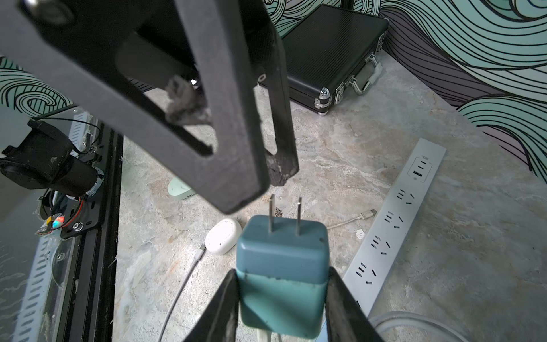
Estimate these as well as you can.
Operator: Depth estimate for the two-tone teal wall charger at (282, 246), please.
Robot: It's about 3.2 inches away.
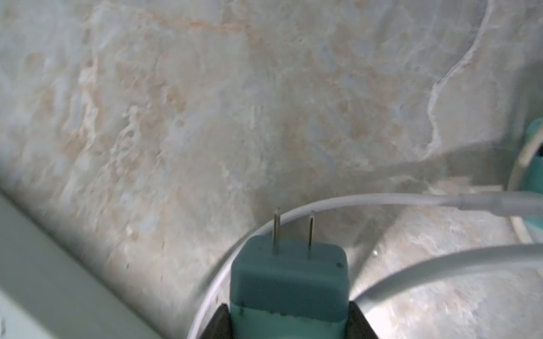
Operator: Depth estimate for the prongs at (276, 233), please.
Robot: It's about 3.7 inches away.
